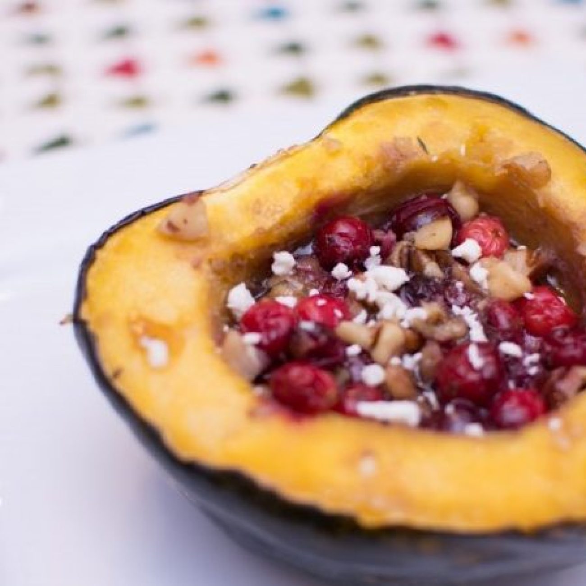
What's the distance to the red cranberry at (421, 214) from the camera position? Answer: 42.0 centimetres
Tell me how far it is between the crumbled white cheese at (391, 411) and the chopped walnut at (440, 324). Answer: 3.0 centimetres
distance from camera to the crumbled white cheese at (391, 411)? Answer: 37.2 centimetres
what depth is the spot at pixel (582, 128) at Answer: 52.5 centimetres
